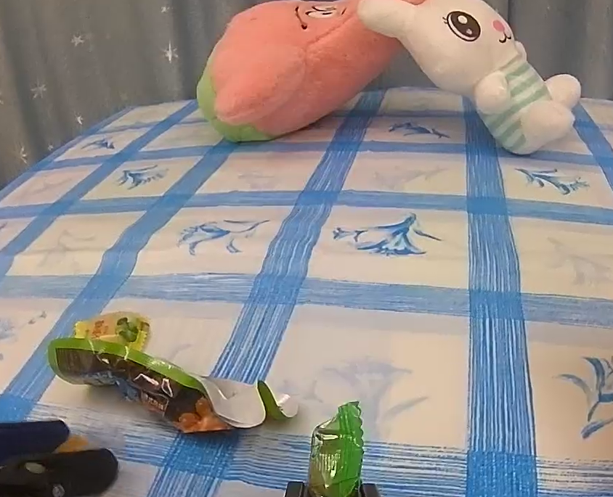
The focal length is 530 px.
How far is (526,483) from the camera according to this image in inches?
7.00

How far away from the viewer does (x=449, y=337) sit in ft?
0.831

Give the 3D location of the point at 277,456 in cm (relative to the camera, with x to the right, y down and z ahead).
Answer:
(-1.2, 8.2, 20.5)

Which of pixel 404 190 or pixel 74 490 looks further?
pixel 404 190

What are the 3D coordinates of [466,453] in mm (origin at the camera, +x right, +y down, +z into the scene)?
(63, 78, 194)

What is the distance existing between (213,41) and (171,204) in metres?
0.412

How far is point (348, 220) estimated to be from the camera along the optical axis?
1.176 ft

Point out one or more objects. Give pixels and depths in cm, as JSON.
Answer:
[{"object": "green candy", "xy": [336, 466], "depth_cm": 12.5}]

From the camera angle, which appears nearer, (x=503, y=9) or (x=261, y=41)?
(x=261, y=41)

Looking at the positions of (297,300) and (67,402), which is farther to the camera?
(297,300)

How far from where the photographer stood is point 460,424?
20.8 cm

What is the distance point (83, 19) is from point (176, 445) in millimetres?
740

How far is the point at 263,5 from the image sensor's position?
489mm

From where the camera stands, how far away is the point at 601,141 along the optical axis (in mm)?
467

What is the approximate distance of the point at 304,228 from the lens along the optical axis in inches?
13.96

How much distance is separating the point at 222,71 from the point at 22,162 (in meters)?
0.589

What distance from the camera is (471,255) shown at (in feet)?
1.018

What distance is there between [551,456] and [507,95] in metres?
0.303
